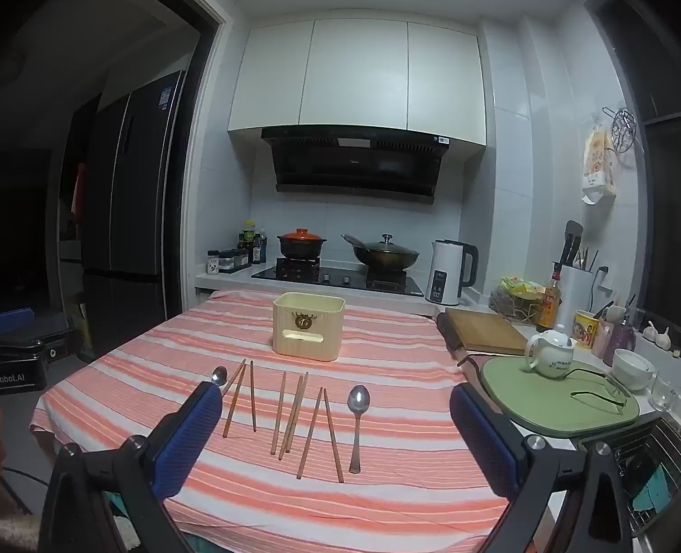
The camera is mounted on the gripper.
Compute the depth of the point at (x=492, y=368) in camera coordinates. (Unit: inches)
19.0 inches

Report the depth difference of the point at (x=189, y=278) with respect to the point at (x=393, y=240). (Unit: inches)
-19.1 inches

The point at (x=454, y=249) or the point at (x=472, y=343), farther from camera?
the point at (x=454, y=249)

